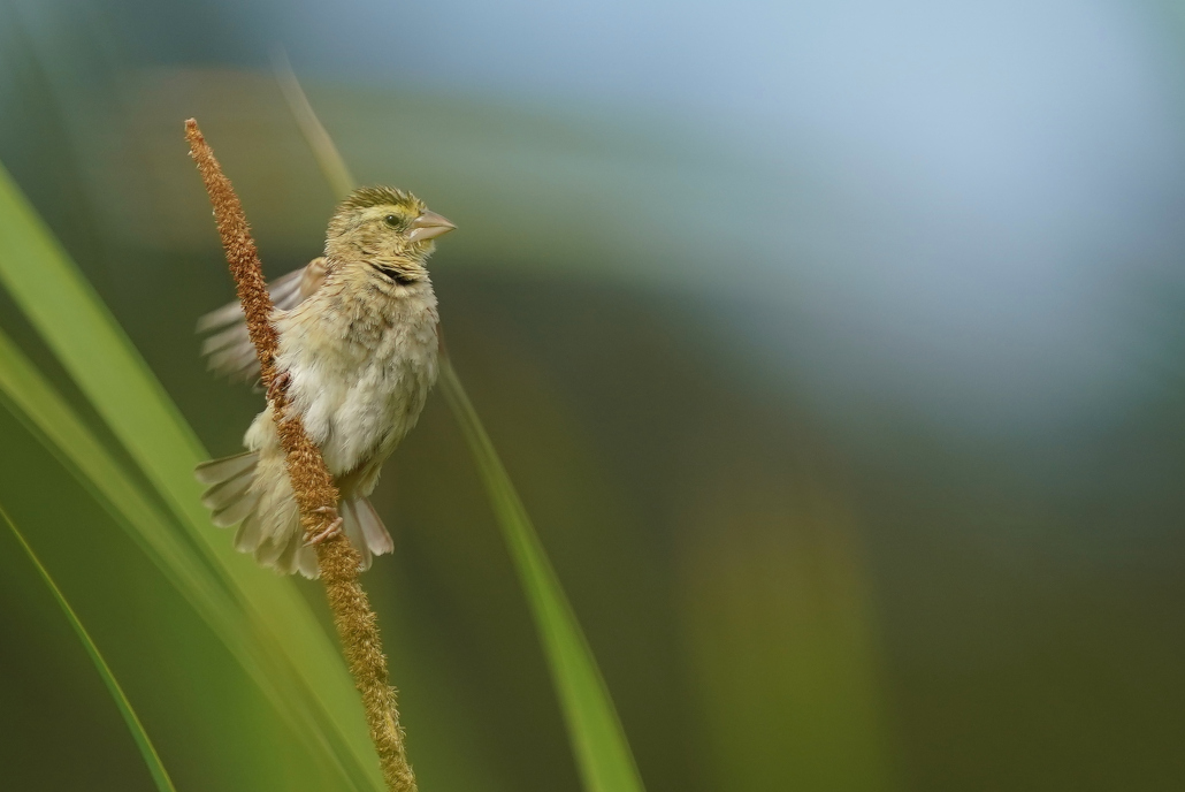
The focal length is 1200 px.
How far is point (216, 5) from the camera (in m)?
0.384
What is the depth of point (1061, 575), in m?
0.422
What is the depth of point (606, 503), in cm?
41.3
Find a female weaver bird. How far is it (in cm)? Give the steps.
Position in the image: (334, 377)
Edge pixels: (264, 564), (402, 191)
Size in pixels = √((402 − 264)² + (564 − 191)²) = 398 px
Actual size ≈ 11.5 cm
Depth = focal length × actual size ÷ size in pixels = 1200 × 11.5 ÷ 398 = 34.7 cm
